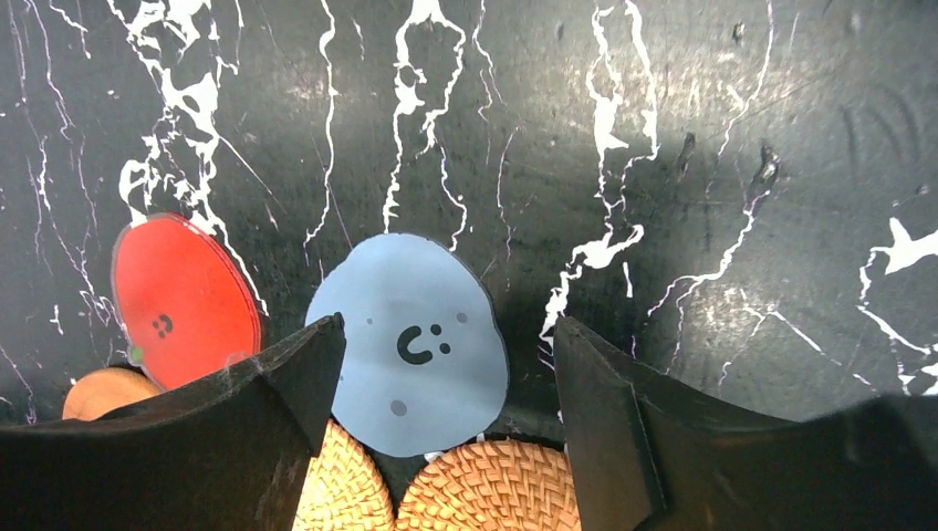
[request] Which item is farther from the fingertips of the robot's gripper, the red coaster seen at [184, 298] or the blue-grey coaster seen at [421, 392]?
(A) the blue-grey coaster
(B) the red coaster
[reply] (B)
[request] To place the orange coaster seen at [112, 387] at the blue-grey coaster seen at [421, 392], which direction across the image would it travel, left or right?
(A) left
(B) right
[reply] (B)
[request] When the red coaster seen at [184, 298] is moved to the orange coaster seen at [112, 387], is the motion up or down in the image?
(A) down
(B) up
[reply] (A)
[request] Picture the gripper moving 10 millimetres forward the way it points: would its fingertips end up past the orange coaster seen at [112, 387]?
(A) No
(B) Yes
[reply] (A)
